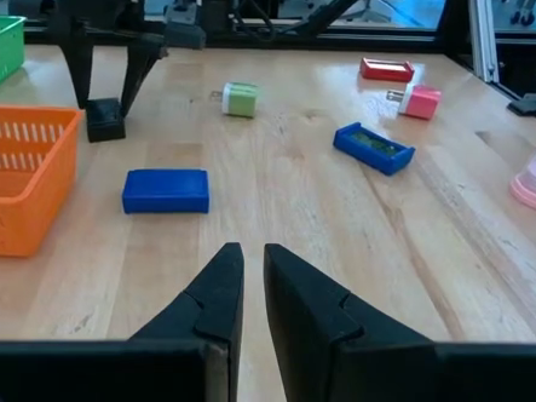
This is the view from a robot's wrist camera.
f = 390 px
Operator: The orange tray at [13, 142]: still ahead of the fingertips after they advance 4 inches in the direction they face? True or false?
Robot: True.
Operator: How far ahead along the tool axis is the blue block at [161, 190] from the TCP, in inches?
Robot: ~6.6 inches.
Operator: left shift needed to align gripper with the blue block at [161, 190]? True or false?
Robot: True.
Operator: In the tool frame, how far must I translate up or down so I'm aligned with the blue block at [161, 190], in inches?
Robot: Down by 1.7 inches.
